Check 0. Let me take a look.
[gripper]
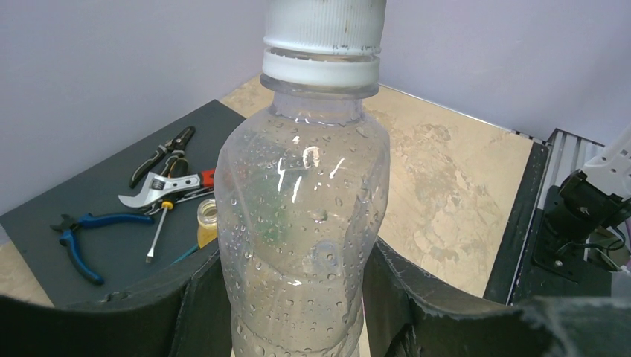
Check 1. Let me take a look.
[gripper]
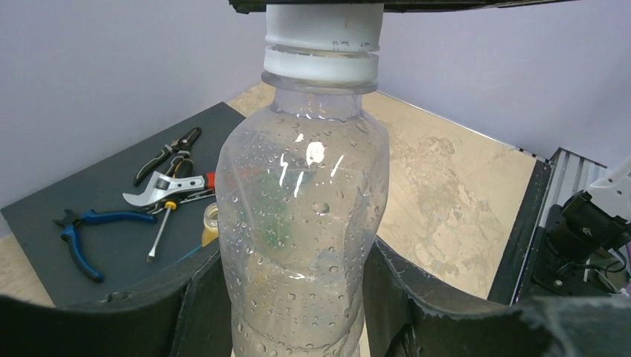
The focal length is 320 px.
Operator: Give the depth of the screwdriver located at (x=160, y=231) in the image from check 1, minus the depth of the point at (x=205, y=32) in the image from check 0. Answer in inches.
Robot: -7.8 in.
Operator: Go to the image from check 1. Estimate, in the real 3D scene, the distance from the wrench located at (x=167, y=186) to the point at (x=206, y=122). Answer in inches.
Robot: 8.4 in.
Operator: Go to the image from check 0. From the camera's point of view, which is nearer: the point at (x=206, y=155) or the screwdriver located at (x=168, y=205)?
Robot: The screwdriver located at (x=168, y=205).
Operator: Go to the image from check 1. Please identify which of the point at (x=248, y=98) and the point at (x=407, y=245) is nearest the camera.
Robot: The point at (x=407, y=245).
